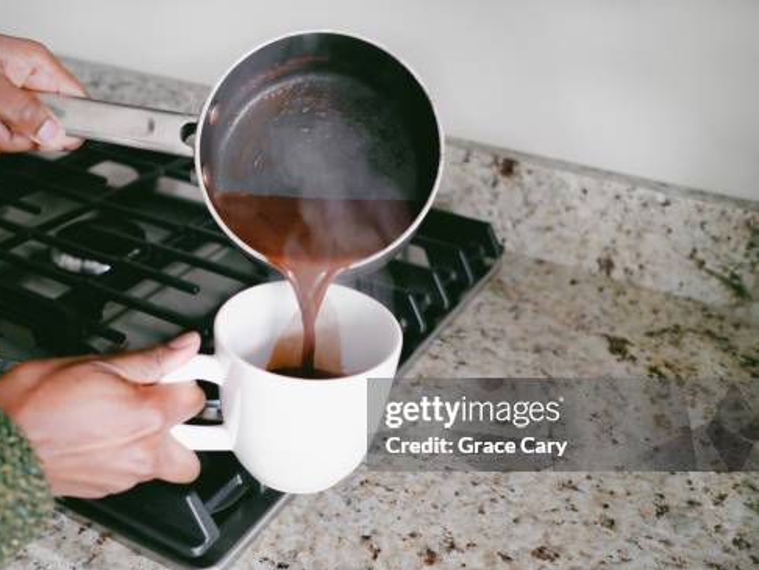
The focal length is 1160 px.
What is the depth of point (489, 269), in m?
0.878
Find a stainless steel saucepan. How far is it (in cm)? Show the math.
Location: (295, 128)
Edge pixels: (52, 110), (442, 135)
Size in pixels = √((442 - 52)² + (135 - 110)²) = 391 px
Real size ≈ 22.4 cm
Distance = focal length · real size / size in pixels = 1160 · 22.4 / 391 = 66.5 cm
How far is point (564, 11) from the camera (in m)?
0.834
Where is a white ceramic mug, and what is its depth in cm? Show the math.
Location: (291, 406)
Edge pixels: (235, 453), (369, 297)
Size in pixels = √((369 - 235)² + (453 - 297)²) = 206 px
Real size ≈ 10.8 cm
Distance = focal length · real size / size in pixels = 1160 · 10.8 / 206 = 60.8 cm
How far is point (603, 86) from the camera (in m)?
0.846
